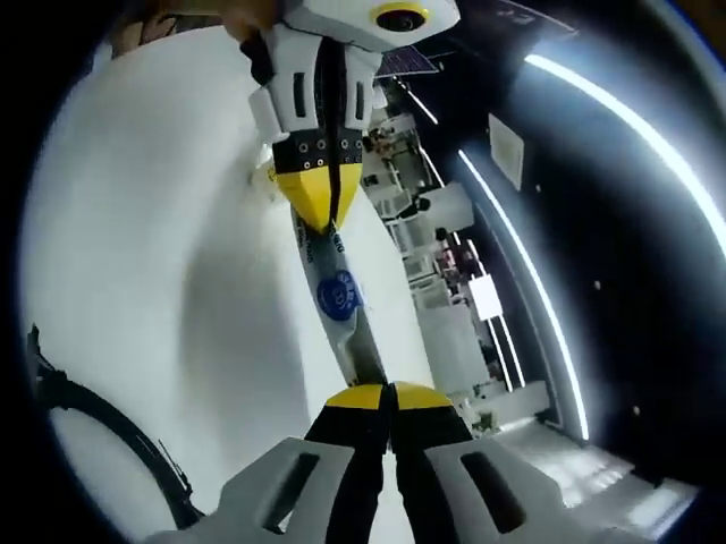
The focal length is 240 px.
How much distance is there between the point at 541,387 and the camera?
4270mm

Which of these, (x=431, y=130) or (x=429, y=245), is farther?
(x=431, y=130)

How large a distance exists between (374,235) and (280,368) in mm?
637

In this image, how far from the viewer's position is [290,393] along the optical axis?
0.198m

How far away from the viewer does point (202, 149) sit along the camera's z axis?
0.529ft

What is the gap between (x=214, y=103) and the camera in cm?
17.7

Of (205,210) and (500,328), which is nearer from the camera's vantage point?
(205,210)

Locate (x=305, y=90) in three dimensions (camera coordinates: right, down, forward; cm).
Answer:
(-4.0, -9.4, 8.9)

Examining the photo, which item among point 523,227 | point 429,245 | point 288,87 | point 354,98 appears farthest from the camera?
point 523,227

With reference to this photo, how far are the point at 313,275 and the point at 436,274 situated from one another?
12.239 feet

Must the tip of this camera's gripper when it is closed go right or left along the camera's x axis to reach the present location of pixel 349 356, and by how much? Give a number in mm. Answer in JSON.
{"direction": "left", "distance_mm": 30}

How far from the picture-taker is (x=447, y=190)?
4.879 metres

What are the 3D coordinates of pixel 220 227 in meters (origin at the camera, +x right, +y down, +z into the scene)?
(-0.149, -0.046, 0.178)

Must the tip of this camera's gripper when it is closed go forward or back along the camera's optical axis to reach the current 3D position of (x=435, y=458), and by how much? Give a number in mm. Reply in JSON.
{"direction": "back", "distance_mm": 78}

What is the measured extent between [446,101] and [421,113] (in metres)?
0.784

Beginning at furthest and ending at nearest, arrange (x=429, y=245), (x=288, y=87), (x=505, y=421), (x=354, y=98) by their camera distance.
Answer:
(x=505, y=421) → (x=429, y=245) → (x=354, y=98) → (x=288, y=87)

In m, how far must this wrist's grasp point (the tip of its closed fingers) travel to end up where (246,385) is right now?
0.127

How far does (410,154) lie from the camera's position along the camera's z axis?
4763 mm

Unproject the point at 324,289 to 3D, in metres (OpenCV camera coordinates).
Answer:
(-0.033, 0.006, 0.130)

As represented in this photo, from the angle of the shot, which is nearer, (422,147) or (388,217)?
(388,217)

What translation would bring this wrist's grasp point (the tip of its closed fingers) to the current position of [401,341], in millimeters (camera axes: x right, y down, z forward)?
(31, 120, 530)

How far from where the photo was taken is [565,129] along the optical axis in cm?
167.5

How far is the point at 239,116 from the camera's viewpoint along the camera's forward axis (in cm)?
22.7

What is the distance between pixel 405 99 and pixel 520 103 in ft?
10.272

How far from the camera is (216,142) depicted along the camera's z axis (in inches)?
7.14

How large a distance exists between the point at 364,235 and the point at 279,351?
1.628 ft

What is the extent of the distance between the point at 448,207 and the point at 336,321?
524.1 centimetres
